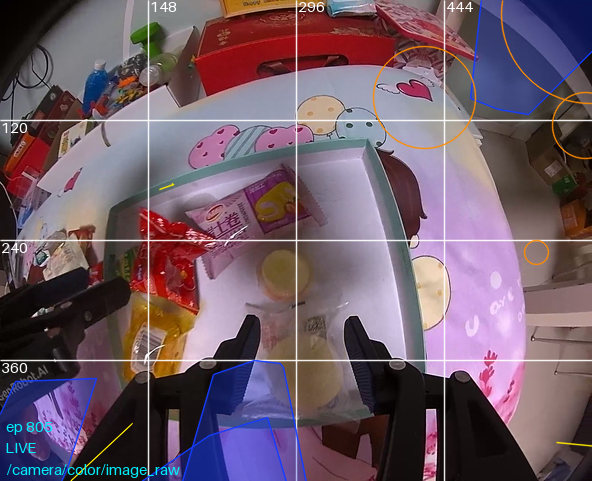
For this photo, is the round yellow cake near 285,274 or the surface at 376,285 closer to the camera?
the round yellow cake near 285,274

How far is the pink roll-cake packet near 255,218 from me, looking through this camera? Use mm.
roughly 164 millimeters

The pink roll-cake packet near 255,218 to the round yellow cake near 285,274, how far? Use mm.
roughly 47 millimeters

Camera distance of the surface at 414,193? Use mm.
roughly 192 millimeters

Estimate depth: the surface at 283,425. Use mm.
roughly 145 millimeters

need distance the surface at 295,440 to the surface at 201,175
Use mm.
roughly 264 millimeters

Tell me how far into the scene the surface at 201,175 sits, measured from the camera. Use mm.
roughly 192 millimeters

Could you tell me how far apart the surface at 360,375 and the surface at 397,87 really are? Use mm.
roughly 328 millimeters

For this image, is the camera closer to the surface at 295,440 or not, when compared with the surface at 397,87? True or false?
true

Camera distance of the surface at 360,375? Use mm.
roughly 82 millimeters

